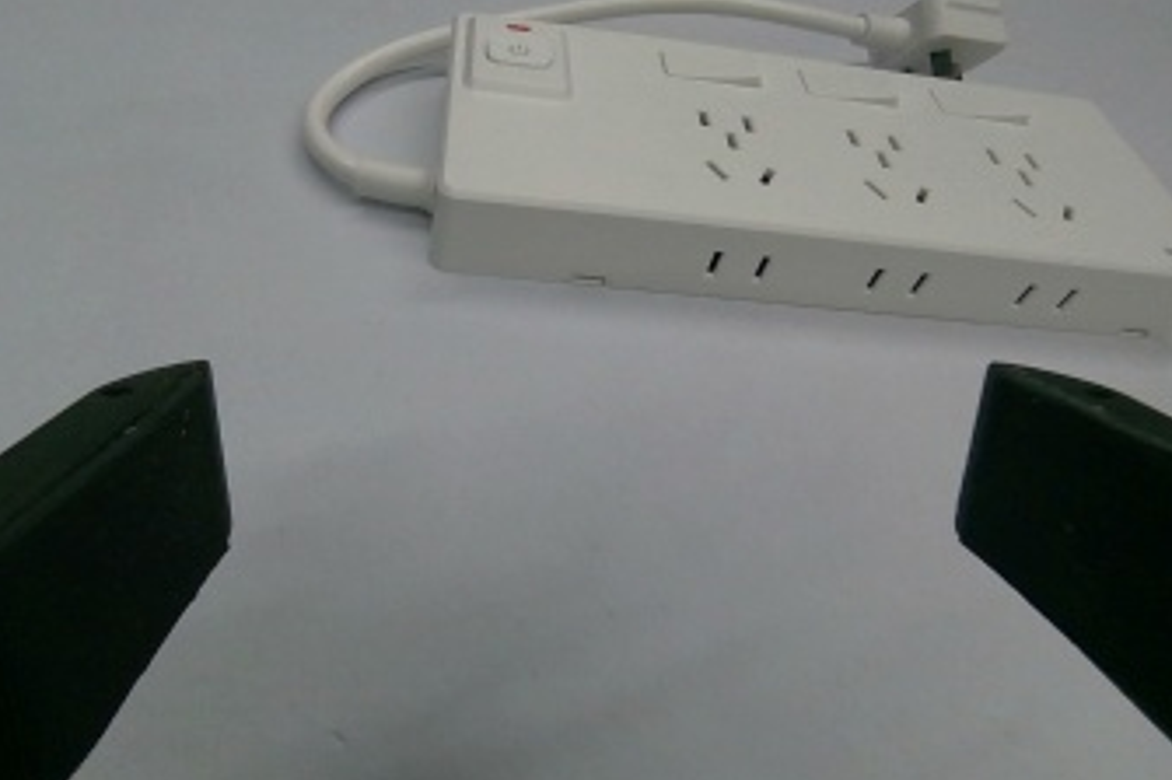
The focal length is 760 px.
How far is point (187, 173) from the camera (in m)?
0.201
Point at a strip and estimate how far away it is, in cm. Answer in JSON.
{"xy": [830, 187], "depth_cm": 19.8}
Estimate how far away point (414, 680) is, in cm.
13.3
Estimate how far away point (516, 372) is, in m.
0.177
